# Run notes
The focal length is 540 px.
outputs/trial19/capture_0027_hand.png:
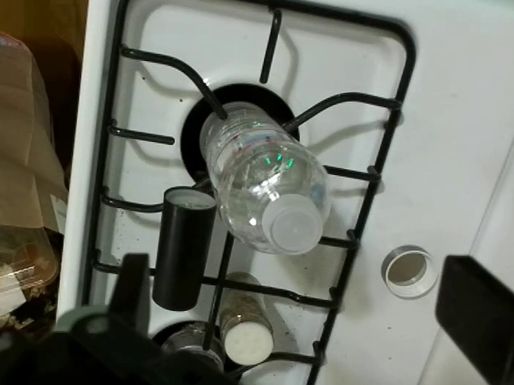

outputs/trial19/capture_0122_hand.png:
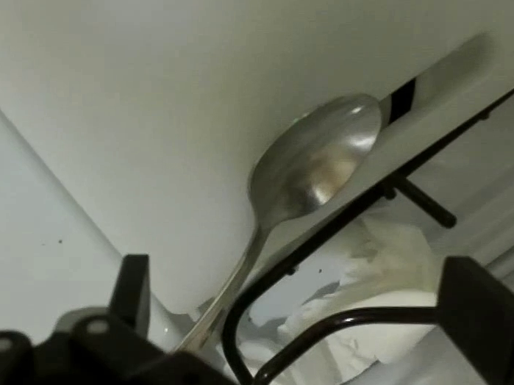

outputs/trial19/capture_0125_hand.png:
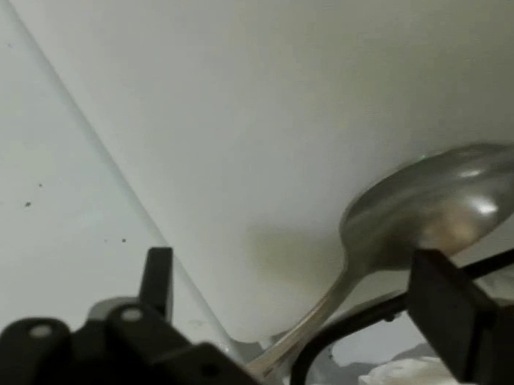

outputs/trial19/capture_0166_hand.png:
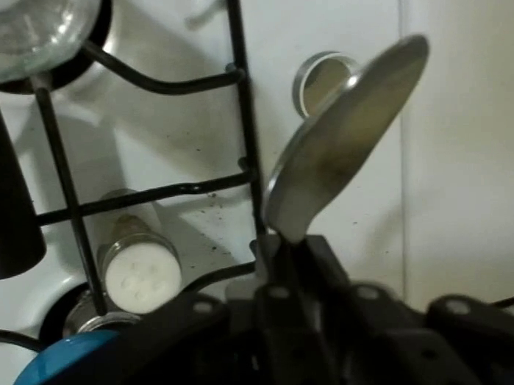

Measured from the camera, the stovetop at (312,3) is 31.9 centimeters away.
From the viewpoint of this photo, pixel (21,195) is 24.8 centimeters away.
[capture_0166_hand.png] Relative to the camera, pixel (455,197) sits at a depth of 38.8 centimeters.
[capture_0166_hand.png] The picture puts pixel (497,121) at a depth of 38.0 centimeters.
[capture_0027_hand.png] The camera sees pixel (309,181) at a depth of 29.4 centimeters.
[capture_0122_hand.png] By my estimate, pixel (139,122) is 19.9 centimeters from the camera.
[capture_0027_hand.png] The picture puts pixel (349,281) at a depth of 49.2 centimeters.
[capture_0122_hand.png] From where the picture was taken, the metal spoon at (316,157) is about 20.8 centimeters away.
